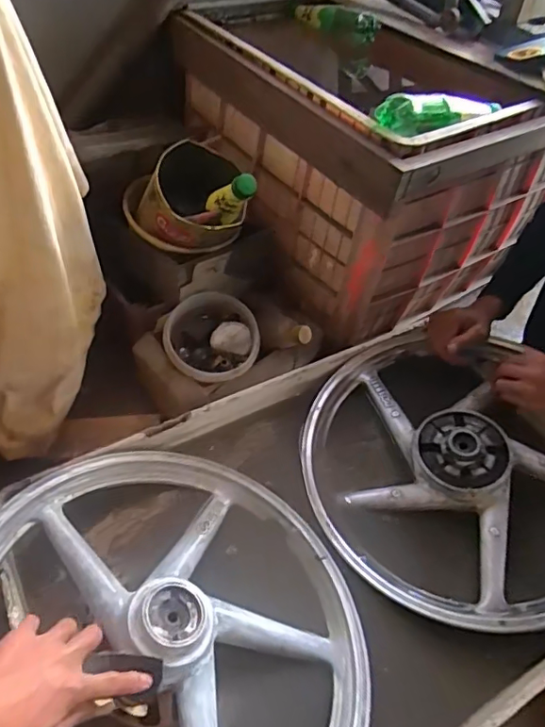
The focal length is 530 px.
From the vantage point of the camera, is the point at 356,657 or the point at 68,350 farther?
the point at 68,350

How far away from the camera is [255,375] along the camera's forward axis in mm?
834

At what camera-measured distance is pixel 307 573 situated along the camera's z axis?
689mm

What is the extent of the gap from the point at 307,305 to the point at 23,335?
50.7cm

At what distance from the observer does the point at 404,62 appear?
0.991m

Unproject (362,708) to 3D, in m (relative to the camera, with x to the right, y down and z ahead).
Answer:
(0.093, 0.359, 0.573)

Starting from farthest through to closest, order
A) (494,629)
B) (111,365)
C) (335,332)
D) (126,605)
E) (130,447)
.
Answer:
(335,332), (111,365), (130,447), (494,629), (126,605)

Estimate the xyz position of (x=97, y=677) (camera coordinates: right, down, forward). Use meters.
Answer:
(-0.158, 0.281, 0.482)

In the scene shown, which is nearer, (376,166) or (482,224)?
(376,166)

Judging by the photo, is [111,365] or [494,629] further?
[111,365]

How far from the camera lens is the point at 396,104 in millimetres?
692

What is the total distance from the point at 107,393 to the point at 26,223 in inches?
13.52

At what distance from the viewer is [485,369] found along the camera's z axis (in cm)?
93.6

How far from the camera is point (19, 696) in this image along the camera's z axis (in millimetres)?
417

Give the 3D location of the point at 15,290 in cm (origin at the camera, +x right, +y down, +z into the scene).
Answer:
(-33.8, -9.6, 67.5)

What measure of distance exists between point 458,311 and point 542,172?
377 millimetres

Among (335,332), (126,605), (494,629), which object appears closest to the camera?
(126,605)

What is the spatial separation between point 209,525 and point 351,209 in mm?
500

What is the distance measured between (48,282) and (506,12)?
922 mm

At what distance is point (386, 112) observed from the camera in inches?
27.56

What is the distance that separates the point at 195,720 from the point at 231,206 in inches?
23.98

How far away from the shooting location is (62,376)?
74.7cm

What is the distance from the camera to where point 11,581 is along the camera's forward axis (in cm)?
58.8
